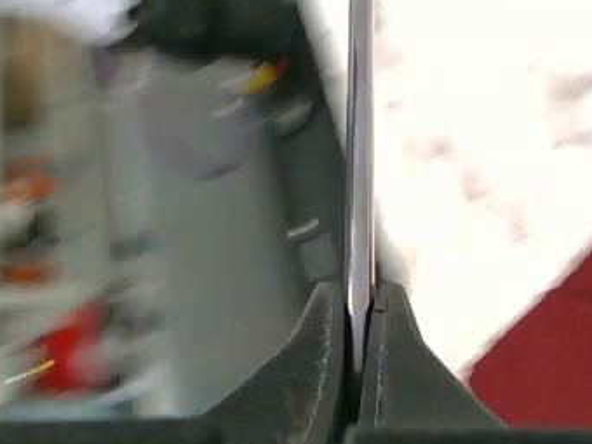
### Which one is closer to the lens, the spot at pixel x=235, y=331 or the spot at pixel x=319, y=422, in this image?
the spot at pixel x=319, y=422

### Which one is closer to the lens, the spot at pixel x=174, y=364 or the spot at pixel x=335, y=363, in this image?
the spot at pixel x=335, y=363

### Which one is closer to the lens, the spot at pixel x=274, y=79 or the spot at pixel x=168, y=274, in this image?
the spot at pixel x=274, y=79

### the depth at the spot at pixel x=470, y=385?
0.356 meters

### Compute the norm of the vector from the spot at pixel x=319, y=422 to the spot at pixel x=335, y=363.
0.022 meters

